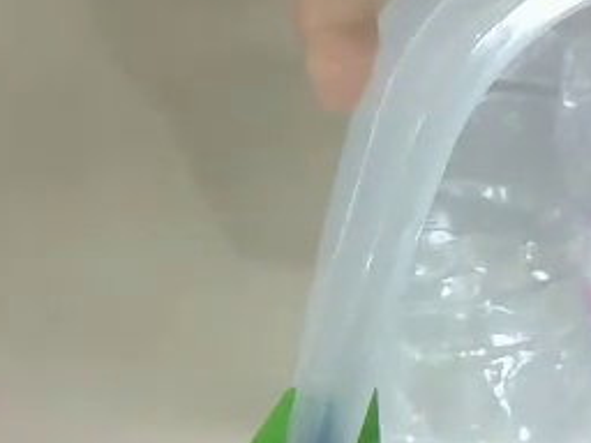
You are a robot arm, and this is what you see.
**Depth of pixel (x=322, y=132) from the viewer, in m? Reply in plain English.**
Close to 0.264 m.

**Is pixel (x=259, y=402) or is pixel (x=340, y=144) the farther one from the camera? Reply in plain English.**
I think pixel (x=259, y=402).

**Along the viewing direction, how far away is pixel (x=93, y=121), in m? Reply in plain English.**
Pixel (x=93, y=121) sits about 0.249 m away.

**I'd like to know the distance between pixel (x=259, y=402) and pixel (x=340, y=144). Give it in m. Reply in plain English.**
approx 0.105 m

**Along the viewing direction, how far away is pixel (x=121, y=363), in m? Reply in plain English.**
About 0.290 m.

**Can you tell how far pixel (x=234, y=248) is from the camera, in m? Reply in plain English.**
The depth is 0.277 m.

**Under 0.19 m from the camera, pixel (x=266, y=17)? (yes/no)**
no

